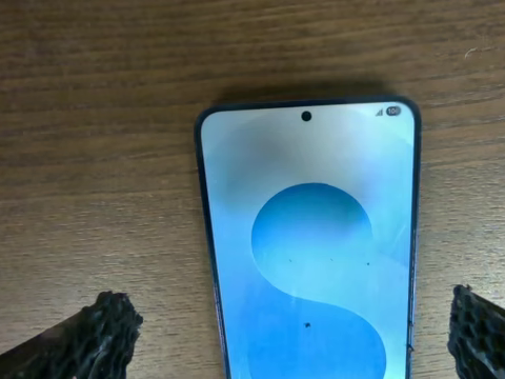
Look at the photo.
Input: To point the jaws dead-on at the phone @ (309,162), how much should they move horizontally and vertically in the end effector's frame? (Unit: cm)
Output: right 0.6 centimetres and up 2.9 centimetres
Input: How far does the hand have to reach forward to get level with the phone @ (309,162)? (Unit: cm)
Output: 3.8 centimetres
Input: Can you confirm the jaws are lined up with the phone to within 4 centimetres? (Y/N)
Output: Y
